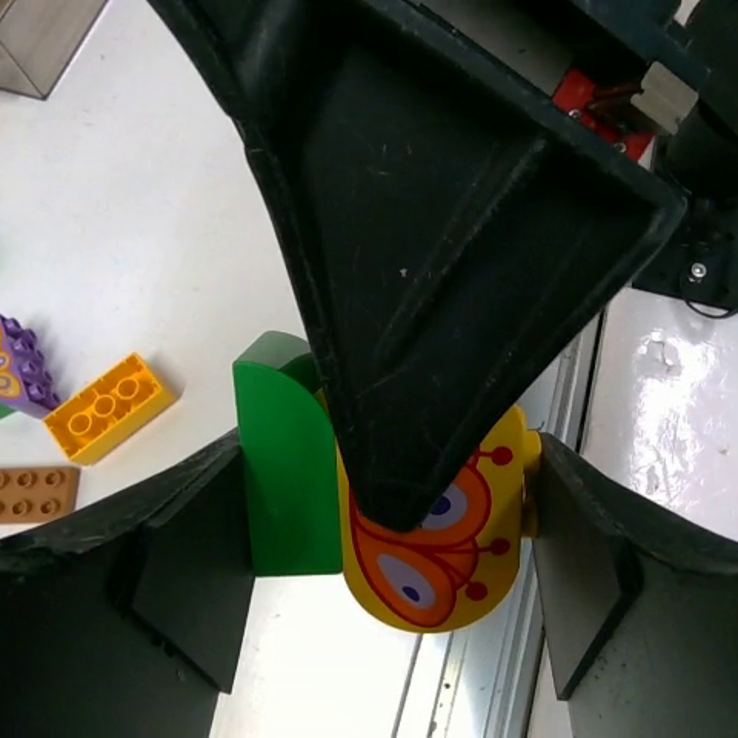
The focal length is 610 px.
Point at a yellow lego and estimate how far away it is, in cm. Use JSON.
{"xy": [126, 395], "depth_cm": 35.0}
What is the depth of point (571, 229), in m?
0.09
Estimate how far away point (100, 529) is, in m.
0.08
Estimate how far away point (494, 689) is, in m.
0.32
